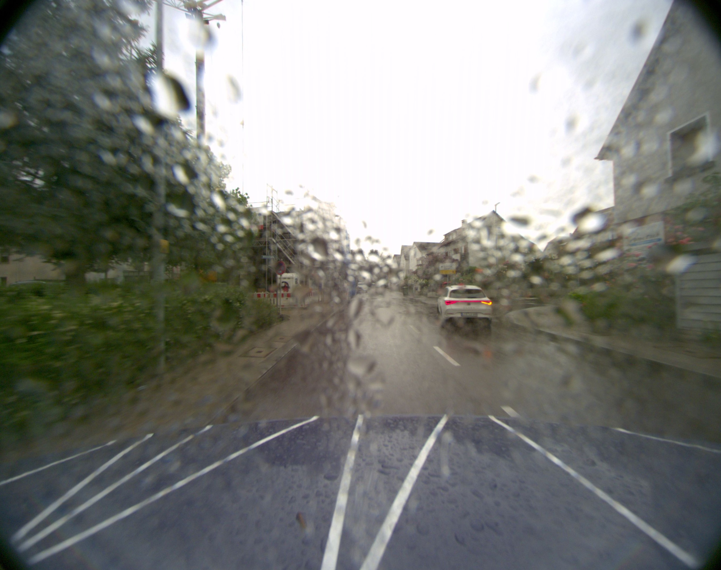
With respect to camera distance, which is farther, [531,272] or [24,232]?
[531,272]

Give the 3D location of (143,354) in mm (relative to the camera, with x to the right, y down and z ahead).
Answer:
(-3234, 996, 3757)

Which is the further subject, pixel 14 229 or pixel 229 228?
pixel 229 228

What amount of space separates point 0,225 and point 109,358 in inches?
123

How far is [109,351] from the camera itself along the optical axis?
3039mm

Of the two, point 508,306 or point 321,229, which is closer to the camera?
point 321,229

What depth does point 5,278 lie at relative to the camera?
80.7 feet

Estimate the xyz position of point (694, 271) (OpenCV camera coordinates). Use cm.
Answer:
(707, -35, 539)

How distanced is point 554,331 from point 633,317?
175 centimetres

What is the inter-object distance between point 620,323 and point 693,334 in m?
1.27

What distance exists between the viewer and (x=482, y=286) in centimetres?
2267

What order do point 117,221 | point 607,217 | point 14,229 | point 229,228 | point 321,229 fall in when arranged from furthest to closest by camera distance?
point 607,217
point 321,229
point 229,228
point 117,221
point 14,229

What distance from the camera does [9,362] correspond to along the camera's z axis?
7.68ft

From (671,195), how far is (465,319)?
7834 millimetres

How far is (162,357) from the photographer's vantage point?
4.15 meters

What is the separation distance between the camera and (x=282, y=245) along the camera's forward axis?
2042cm

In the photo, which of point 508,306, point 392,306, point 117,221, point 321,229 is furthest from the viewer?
point 508,306

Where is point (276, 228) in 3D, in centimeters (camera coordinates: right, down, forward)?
(-693, -476, 2047)

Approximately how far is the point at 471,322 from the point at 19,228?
10059mm

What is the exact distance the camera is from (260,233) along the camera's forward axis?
67.9ft

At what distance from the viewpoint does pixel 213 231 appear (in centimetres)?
778

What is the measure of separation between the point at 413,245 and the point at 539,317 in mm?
46202

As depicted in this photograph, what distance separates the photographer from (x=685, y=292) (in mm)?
5521
